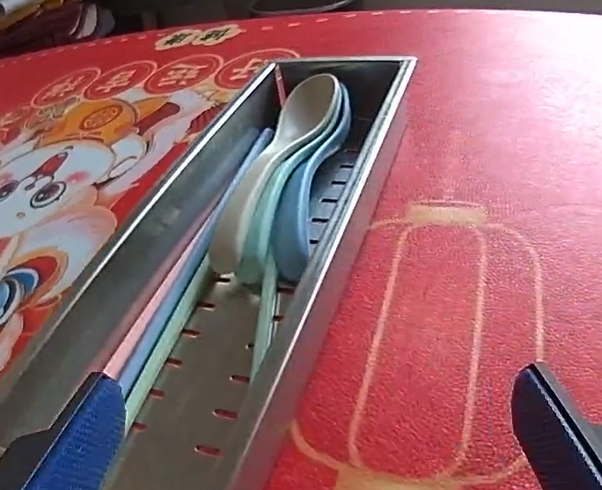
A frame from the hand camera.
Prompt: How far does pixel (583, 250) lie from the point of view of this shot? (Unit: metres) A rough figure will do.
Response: 0.22 metres

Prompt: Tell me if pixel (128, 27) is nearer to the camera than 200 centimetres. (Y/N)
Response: Y

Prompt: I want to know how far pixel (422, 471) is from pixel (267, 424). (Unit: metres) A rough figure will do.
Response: 0.05 metres

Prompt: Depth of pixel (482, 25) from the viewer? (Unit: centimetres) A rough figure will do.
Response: 44 centimetres

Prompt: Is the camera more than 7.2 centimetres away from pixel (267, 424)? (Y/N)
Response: Y

